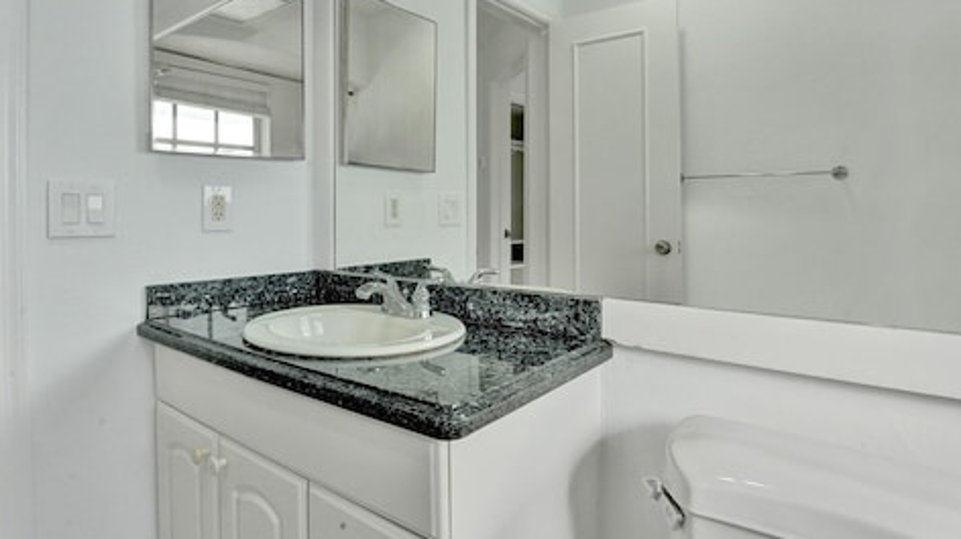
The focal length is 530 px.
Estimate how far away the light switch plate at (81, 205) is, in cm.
126.0
